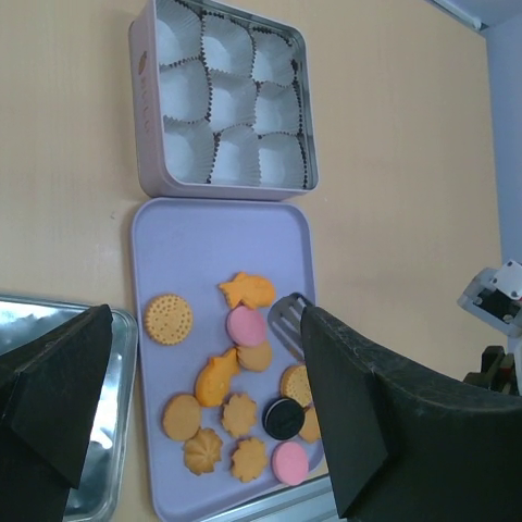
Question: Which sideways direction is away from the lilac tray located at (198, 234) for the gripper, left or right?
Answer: right

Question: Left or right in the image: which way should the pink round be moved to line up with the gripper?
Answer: left

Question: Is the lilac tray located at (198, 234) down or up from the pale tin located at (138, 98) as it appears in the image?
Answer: down

